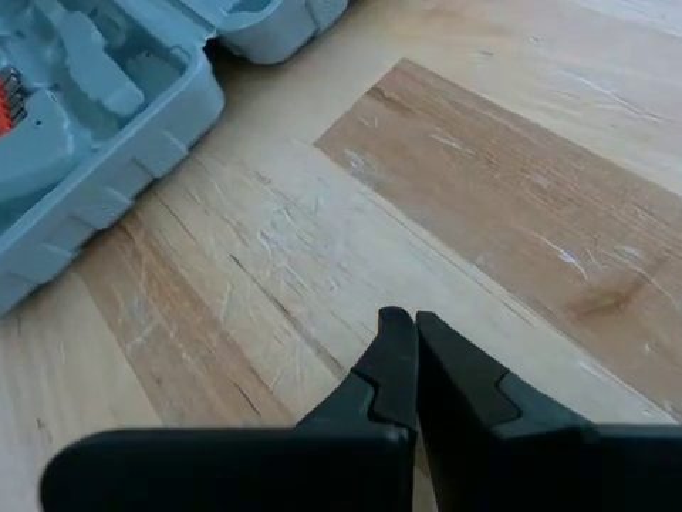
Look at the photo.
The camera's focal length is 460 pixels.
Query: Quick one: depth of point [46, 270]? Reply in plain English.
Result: From the viewpoint of this photo, point [46, 270] is 16.0 cm away.
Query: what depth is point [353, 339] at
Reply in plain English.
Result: Measured from the camera, point [353, 339] is 11.7 cm away.
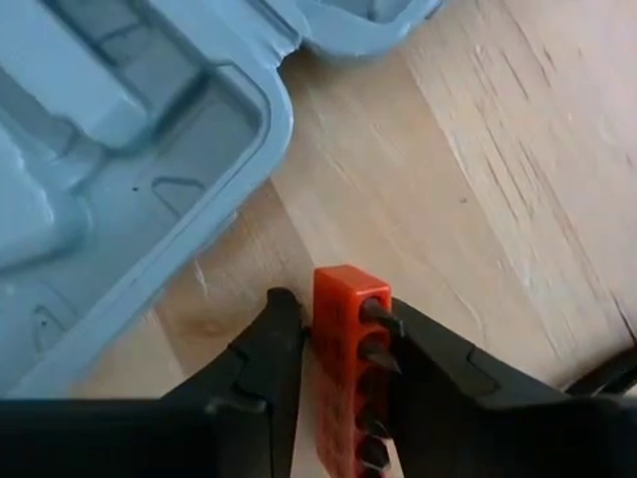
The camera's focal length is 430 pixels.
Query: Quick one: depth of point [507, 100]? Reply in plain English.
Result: From the viewpoint of this photo, point [507, 100] is 11.5 cm away.
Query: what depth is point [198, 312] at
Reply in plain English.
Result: Measured from the camera, point [198, 312] is 11.9 cm away.
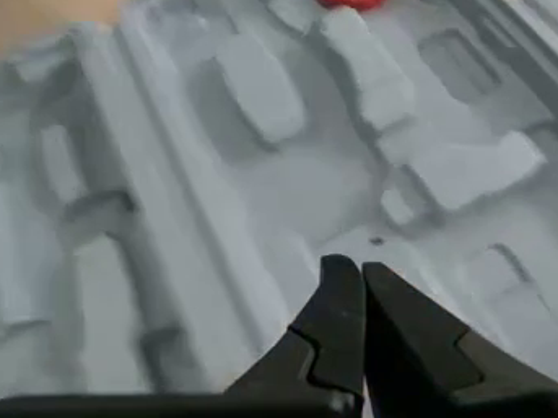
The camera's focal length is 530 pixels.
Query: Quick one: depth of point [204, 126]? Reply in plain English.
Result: From the viewpoint of this photo, point [204, 126] is 19.1 cm away.
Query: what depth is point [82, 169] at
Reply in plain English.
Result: Measured from the camera, point [82, 169] is 18.6 cm away.
